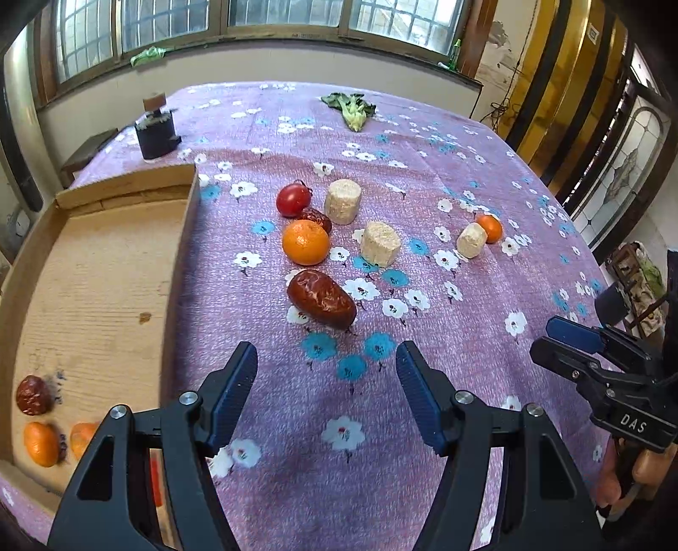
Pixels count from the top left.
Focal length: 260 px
> To help a person at the camera spot the red tomato at pixel column 293, row 200, should I tell them it's right or left of the cork?
Right.
> To keep the cork in the shot while discarding one half, right or left, which half goes?
Right.
> Suppose a sheet of paper hides the photo's right half. Would most of the cardboard tray at pixel column 178, row 254 be hidden?
No.
> A graduated filter darkens the photo progressively toward its top edge. Which of the cork or the large dark red date at pixel column 321, row 299 gets darkened more?
The cork.
> If this photo were printed on thin paper and viewed from the front, which side would the cardboard tray at pixel column 178, row 254 be on, left or right?
Left.
